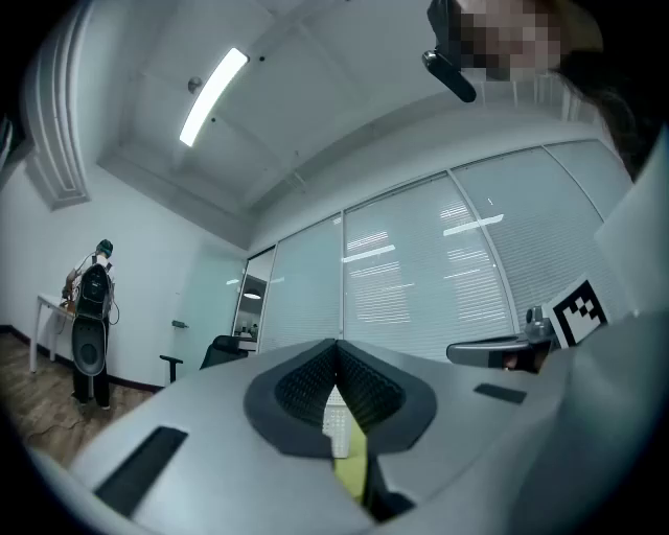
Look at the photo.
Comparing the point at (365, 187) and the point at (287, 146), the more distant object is the point at (287, 146).
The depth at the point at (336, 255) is 5 feet.
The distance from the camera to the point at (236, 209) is 9 feet.
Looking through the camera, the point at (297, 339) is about 4 feet away.
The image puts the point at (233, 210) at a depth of 9 feet.
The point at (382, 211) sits 4 feet from the camera.
